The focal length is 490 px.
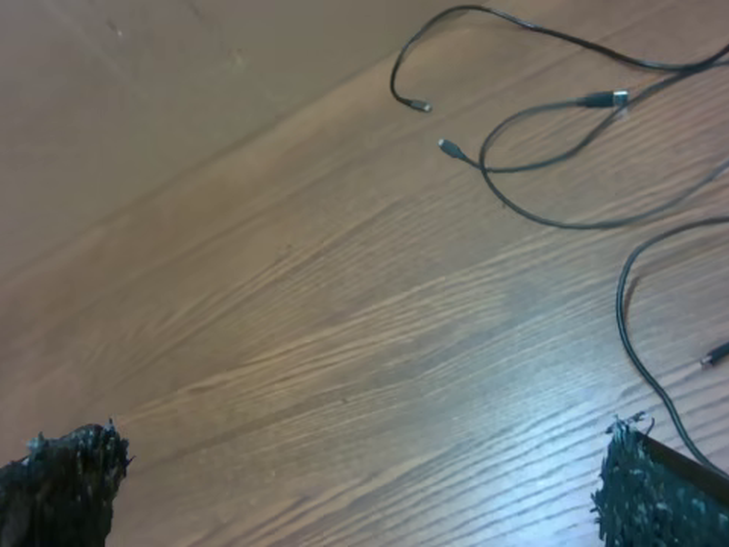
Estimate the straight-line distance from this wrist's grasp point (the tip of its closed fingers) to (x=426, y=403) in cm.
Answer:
37.8

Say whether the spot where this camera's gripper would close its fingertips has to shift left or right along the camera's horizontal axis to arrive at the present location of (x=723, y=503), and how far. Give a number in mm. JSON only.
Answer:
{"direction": "right", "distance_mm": 48}

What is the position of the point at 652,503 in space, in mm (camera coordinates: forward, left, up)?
(80, -48, -38)

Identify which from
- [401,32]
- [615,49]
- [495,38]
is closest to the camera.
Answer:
[615,49]

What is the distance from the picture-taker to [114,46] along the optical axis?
62.8 cm

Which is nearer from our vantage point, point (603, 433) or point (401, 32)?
point (603, 433)

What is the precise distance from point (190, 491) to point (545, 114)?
565 mm

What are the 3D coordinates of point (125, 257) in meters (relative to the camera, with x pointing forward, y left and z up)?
(0.777, 0.377, 0.025)

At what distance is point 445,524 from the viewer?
0.406 metres

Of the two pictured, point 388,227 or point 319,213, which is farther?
point 319,213

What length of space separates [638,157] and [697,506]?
1.572ft

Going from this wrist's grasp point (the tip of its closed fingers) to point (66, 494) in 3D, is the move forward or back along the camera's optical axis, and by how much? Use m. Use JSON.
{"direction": "back", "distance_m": 0.017}

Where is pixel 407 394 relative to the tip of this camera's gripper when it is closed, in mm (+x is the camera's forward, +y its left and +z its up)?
(376, -41, -81)

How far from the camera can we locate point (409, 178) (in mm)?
589

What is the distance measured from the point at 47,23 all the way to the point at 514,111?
56.8 centimetres

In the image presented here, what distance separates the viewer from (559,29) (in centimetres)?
58.7

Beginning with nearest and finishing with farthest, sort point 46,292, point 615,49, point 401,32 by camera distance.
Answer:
point 615,49 → point 401,32 → point 46,292

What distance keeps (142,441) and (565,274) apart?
514 mm

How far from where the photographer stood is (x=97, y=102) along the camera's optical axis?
26.87 inches

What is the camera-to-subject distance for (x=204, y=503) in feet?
1.694

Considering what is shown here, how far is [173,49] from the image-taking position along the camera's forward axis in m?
0.645

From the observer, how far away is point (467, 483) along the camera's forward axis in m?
0.412

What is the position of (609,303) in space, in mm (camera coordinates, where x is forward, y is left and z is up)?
(425, -213, -26)

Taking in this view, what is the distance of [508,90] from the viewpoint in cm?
58.1

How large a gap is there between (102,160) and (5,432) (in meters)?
0.425

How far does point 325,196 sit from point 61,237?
0.540 meters

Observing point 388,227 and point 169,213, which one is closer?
point 388,227
